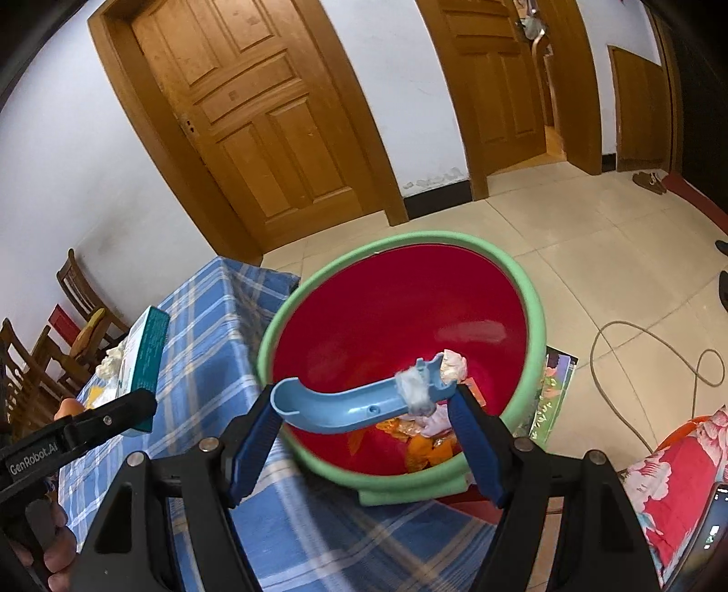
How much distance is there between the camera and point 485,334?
312 millimetres

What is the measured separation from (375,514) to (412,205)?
130.6cm

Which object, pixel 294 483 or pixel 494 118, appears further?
pixel 494 118

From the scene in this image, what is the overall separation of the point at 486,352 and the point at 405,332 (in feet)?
0.377

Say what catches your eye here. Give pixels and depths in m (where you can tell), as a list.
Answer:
- red basin [533, 292]: 0.176 m
- looped tan cord [591, 365]
- beige tiled floor [605, 255]

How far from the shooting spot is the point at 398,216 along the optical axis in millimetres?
1296

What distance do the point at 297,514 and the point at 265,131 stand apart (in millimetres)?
1487

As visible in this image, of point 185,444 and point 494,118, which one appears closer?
point 185,444

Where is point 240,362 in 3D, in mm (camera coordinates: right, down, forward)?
(-108, 40, 225)

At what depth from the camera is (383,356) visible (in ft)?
1.329

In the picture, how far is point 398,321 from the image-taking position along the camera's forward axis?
0.368 metres

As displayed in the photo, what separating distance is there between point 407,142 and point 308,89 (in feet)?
1.792

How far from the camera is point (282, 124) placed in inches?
42.64

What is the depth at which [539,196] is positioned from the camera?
44.30 inches

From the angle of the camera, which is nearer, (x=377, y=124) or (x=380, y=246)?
(x=380, y=246)

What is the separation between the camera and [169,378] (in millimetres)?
251

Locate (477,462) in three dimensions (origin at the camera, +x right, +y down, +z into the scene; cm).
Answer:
(3.7, 4.7, 7.7)

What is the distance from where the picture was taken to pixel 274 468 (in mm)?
149
